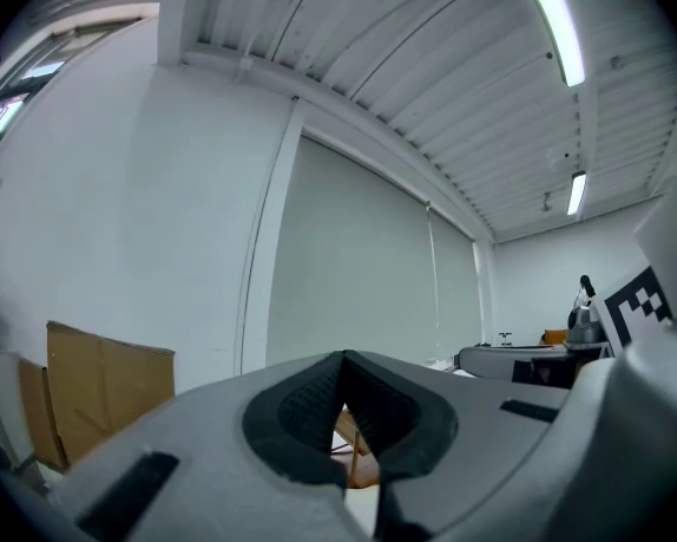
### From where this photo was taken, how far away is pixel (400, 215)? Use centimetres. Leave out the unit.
159.3

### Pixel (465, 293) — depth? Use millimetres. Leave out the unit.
2163

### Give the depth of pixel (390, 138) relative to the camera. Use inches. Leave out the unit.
51.0

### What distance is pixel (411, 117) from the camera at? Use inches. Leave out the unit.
47.1

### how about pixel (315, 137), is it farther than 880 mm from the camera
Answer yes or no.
Yes

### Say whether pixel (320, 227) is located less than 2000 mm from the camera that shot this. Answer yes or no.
Yes

